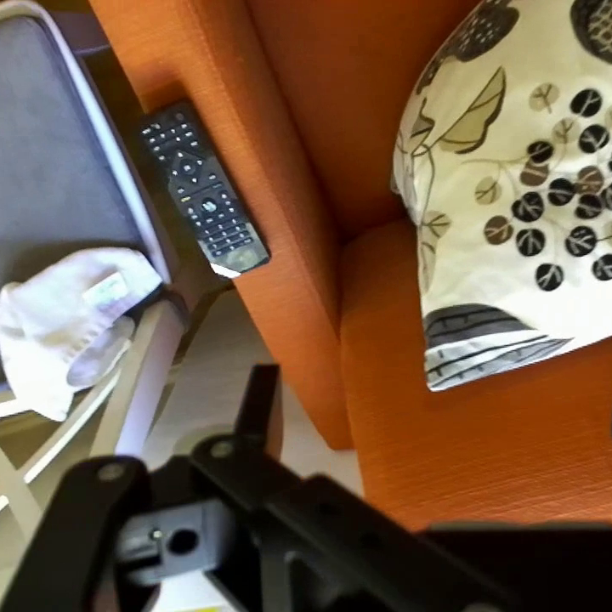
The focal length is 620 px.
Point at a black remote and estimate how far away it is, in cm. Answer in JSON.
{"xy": [206, 186], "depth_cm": 54.3}
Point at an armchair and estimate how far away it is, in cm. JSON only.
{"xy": [510, 460], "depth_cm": 46.5}
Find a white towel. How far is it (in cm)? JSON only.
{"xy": [50, 331], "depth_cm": 76.3}
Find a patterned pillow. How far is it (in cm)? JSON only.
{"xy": [577, 186], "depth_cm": 43.0}
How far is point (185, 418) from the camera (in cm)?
87.3
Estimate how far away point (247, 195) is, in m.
0.565
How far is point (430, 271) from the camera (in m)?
0.458
